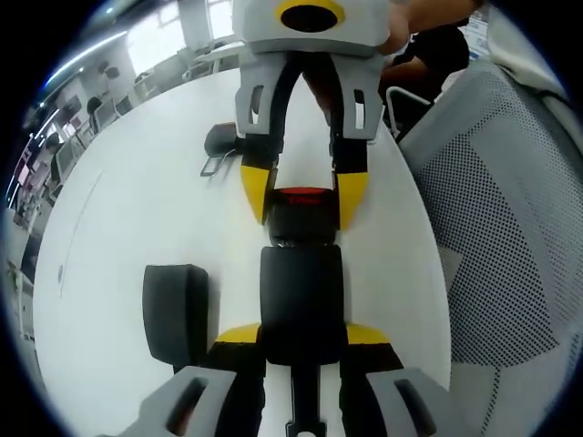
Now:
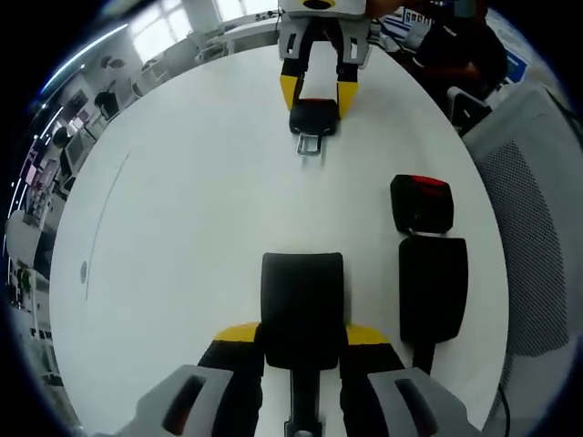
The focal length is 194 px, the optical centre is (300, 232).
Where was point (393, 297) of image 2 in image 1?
[258, 307]
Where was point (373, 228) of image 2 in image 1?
[248, 240]
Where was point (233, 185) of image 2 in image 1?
[157, 203]
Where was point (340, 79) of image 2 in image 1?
moved
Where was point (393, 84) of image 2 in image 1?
hidden
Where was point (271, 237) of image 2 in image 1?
[170, 246]
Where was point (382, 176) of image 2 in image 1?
hidden
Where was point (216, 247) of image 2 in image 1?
[138, 252]
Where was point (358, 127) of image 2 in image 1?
hidden
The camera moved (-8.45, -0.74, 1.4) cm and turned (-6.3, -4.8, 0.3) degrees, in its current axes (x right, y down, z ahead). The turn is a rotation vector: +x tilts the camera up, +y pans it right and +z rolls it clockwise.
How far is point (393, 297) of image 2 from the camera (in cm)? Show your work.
Match in image 1: (258, 307)
Lens distortion: too large to triangulate
Depth: about 12.2 cm
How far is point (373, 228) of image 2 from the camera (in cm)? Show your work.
Match in image 1: (248, 240)
Lens distortion: small
Corrected for the turn = (248, 240) rotated by (6.3, 4.8, -0.3) degrees = (265, 219)
Shift in x = 265 - 373 = -108 px
Pixels from centre = 265 - 300 = -35 px
Depth = (focal length * move right - pixels from centre * move ahead) / shift = (194 * (-8.45) - (-35) * 1.4) / (-108) = (-1639.3 - (-49)) / (-108) = -1590.3 / (-108) = 14.7 cm
